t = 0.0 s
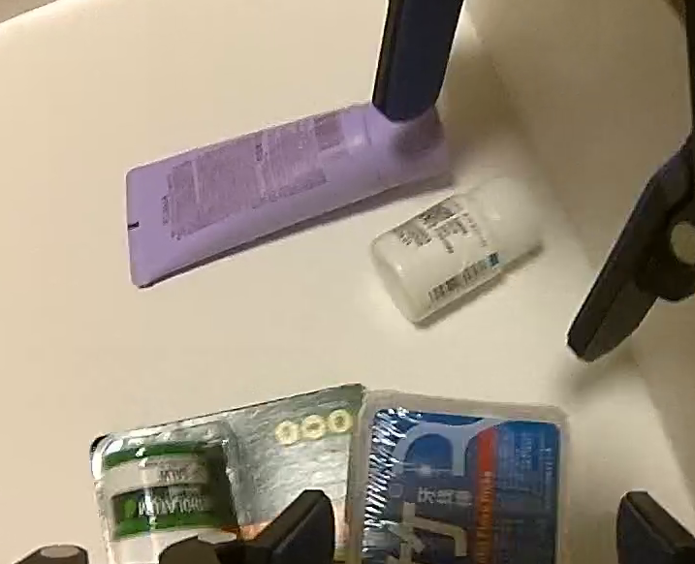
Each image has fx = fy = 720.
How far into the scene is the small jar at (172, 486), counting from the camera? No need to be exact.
18 centimetres.

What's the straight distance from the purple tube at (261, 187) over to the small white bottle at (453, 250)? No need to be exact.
6 centimetres.

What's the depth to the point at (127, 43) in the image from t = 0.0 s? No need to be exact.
27 centimetres.

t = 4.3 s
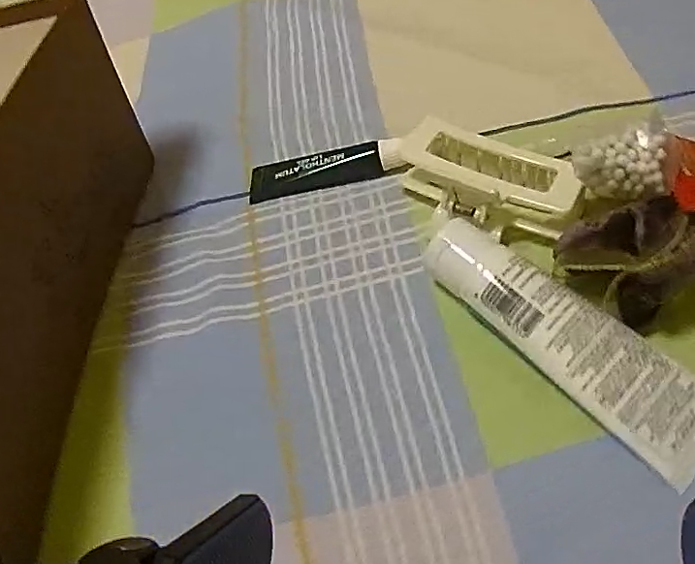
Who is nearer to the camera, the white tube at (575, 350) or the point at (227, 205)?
The white tube at (575, 350).

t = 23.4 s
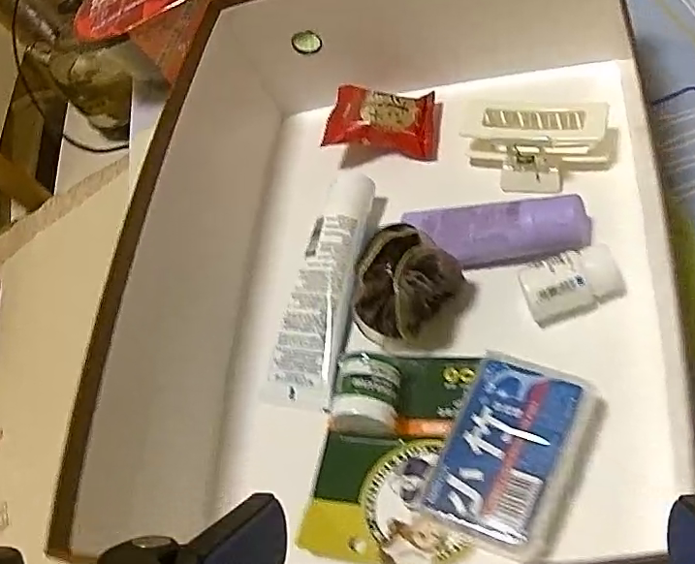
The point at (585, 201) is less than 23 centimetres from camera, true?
No.

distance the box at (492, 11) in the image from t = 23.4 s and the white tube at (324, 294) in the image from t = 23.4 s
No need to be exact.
20 centimetres.

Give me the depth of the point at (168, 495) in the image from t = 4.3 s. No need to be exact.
28 centimetres.

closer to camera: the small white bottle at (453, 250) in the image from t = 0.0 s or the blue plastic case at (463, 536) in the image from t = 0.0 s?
The blue plastic case.

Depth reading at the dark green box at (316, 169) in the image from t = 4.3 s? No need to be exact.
35 centimetres.

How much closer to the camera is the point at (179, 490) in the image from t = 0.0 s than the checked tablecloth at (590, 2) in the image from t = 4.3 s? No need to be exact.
23 centimetres.

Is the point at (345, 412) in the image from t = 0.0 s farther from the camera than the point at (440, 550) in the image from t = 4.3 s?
No.

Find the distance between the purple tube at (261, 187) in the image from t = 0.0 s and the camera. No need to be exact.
22 centimetres.

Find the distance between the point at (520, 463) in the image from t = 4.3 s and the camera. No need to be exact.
26 centimetres.

